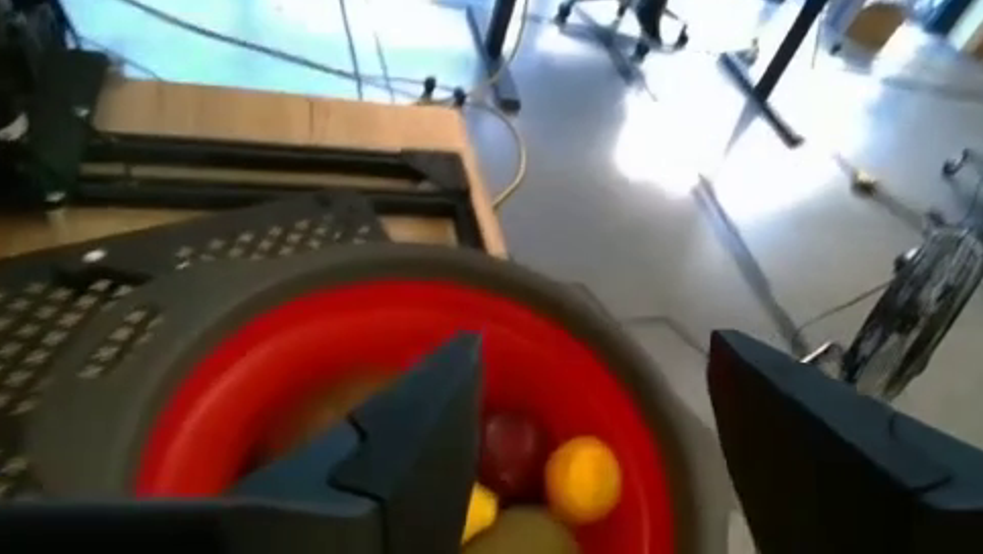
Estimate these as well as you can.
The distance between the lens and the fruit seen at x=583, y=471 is 254 mm.
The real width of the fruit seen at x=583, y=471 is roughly 29 mm.
